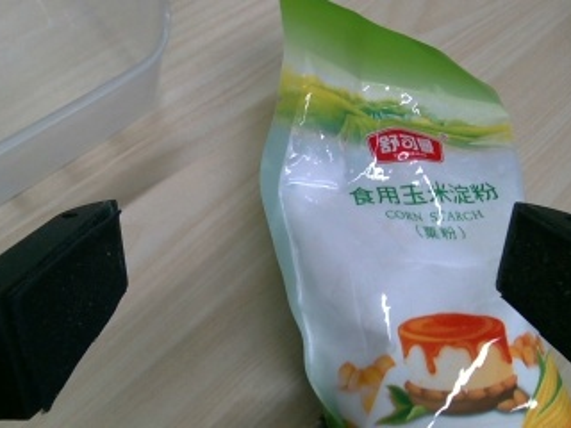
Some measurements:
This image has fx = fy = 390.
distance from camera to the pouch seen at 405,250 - 16 cm
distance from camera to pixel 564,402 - 14 cm
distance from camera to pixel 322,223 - 16 cm
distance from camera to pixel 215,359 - 17 cm
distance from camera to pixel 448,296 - 15 cm
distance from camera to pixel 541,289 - 8 cm
